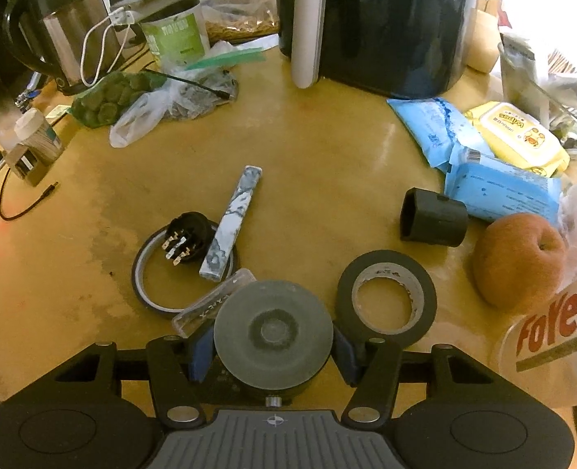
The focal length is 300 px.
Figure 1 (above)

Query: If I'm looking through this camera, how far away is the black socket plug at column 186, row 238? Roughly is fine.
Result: 0.23 meters
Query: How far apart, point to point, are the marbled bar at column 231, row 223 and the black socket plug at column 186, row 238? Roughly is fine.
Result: 0.04 meters
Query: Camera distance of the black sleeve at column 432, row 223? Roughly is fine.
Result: 0.21 meters
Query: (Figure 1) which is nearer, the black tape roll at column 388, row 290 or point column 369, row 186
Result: The black tape roll at column 388, row 290
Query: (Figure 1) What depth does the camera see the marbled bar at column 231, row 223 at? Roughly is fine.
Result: 0.24 meters
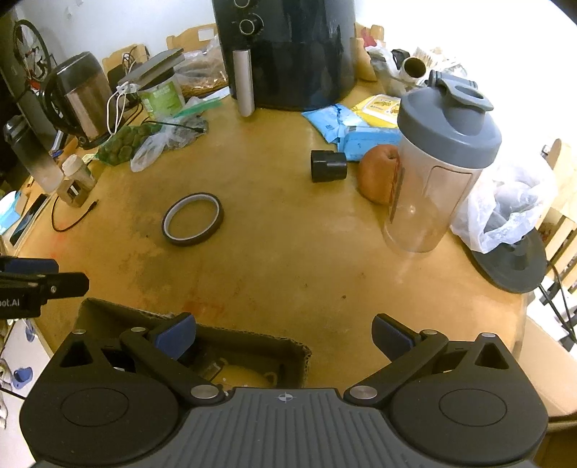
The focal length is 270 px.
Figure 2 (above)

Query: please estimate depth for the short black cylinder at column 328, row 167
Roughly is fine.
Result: 0.34 meters
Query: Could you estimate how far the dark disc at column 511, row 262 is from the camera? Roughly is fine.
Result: 0.25 meters
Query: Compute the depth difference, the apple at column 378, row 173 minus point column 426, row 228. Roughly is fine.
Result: 0.06 meters
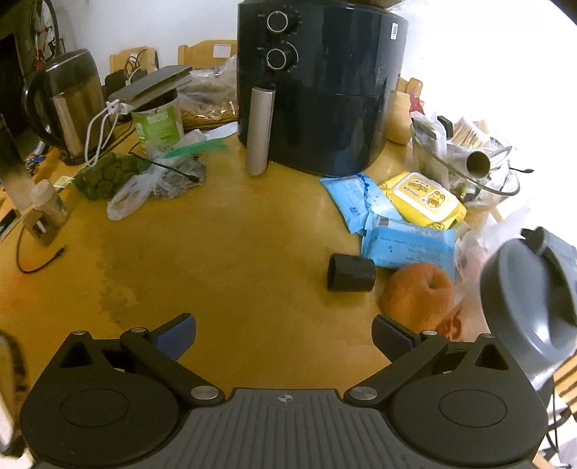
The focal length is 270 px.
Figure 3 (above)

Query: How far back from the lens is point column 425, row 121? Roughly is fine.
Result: 0.31 meters
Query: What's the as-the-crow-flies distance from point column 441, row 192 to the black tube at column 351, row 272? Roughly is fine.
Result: 0.21 meters
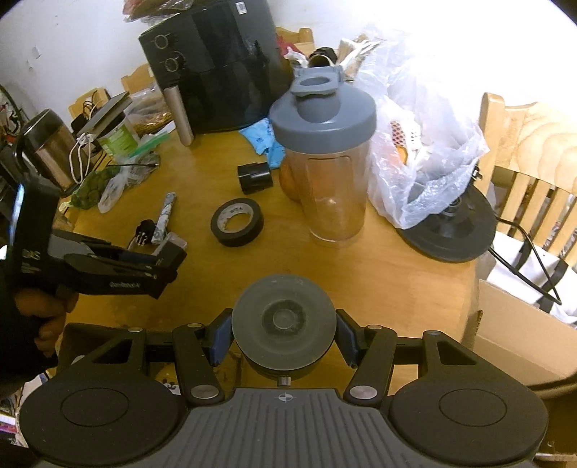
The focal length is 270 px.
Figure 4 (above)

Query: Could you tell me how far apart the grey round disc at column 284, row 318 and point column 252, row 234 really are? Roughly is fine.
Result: 0.24 meters
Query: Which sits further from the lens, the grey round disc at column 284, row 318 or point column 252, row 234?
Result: Point column 252, row 234
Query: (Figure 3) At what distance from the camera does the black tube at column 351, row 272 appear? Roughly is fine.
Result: 0.27 meters
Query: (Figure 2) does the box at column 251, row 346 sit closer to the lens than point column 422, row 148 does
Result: No
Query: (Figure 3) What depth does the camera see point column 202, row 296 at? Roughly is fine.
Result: 0.29 meters
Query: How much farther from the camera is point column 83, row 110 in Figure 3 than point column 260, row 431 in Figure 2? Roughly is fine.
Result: 0.37 meters
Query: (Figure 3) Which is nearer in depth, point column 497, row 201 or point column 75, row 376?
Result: Point column 75, row 376
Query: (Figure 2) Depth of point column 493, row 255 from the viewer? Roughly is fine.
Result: 0.26 meters
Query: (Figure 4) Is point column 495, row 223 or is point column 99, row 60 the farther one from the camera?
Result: Point column 99, row 60
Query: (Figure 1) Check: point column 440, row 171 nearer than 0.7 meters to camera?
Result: Yes
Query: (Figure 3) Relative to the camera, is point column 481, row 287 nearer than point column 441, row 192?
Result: Yes
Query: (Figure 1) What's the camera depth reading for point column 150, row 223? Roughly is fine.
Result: 0.26 meters
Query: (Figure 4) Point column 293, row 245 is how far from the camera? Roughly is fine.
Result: 0.34 meters
